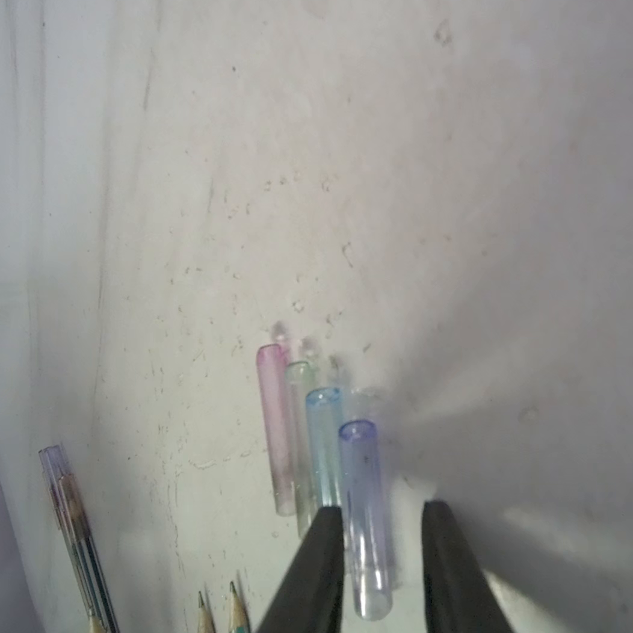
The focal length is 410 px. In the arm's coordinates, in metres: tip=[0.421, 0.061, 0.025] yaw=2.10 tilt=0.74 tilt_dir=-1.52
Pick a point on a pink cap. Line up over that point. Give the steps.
Pink cap: pixel (277, 431)
Going straight down, the gripper lands at: (405, 505)
Error right in the image ≈ -0.040 m
Error up in the image ≈ 0.009 m
Image right, in the arm's axes = (cos(yaw), sin(yaw)) = (cos(2.10), sin(2.10)) = (-0.505, 0.863)
Image up, in the arm's axes = (-sin(yaw), cos(yaw)) = (-0.863, -0.505)
Move = error right × image right + error up × image up = -0.040 × (-0.505, 0.863) + 0.009 × (-0.863, -0.505) = (0.012, -0.039) m
New position = tip + move = (0.421, 0.061) + (0.012, -0.039) = (0.433, 0.022) m
Distance to move = √(0.012² + (-0.039)²) = 0.041 m
Lined up already (within 0.02 m)? 0.041 ≥ 0.02, so no
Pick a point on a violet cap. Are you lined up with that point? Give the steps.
Violet cap: pixel (366, 494)
Going straight down, the gripper lands at: (405, 505)
Error right in the image ≈ -0.008 m
Error up in the image ≈ 0.001 m
Image right, in the arm's axes = (cos(yaw), sin(yaw)) = (cos(2.10), sin(2.10)) = (-0.505, 0.863)
Image up, in the arm's axes = (-sin(yaw), cos(yaw)) = (-0.863, -0.505)
Move = error right × image right + error up × image up = -0.008 × (-0.505, 0.863) + 0.001 × (-0.863, -0.505) = (0.003, -0.007) m
New position = tip + move = (0.421, 0.061) + (0.003, -0.007) = (0.424, 0.054) m
Distance to move = √(0.003² + (-0.007)²) = 0.008 m
Lined up (within 0.02 m)? 0.008 < 0.02, so yes
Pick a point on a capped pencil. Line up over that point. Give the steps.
Capped pencil: pixel (67, 494)
Going straight down, the gripper lands at: (405, 505)
Error right in the image ≈ -0.312 m
Error up in the image ≈ -0.126 m (measured in the arm's xy plane; from this camera angle, the point appears above the landing spot)
Image right, in the arm's axes = (cos(yaw), sin(yaw)) = (cos(2.10), sin(2.10)) = (-0.505, 0.863)
Image up, in the arm's axes = (-sin(yaw), cos(yaw)) = (-0.863, -0.505)
Move = error right × image right + error up × image up = -0.312 × (-0.505, 0.863) + (-0.126) × (-0.863, -0.505) = (0.266, -0.206) m
New position = tip + move = (0.421, 0.061) + (0.266, -0.206) = (0.687, -0.145) m
Distance to move = √(0.266² + (-0.206)²) = 0.336 m
Lined up already (within 0.02 m)? 0.336 ≥ 0.02, so no
